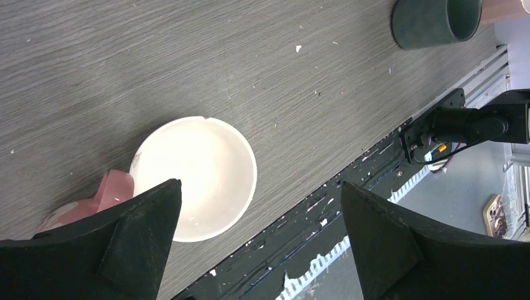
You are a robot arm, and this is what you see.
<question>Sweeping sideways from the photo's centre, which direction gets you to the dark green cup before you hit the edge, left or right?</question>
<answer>right</answer>
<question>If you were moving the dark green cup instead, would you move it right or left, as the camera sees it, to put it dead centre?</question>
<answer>left</answer>
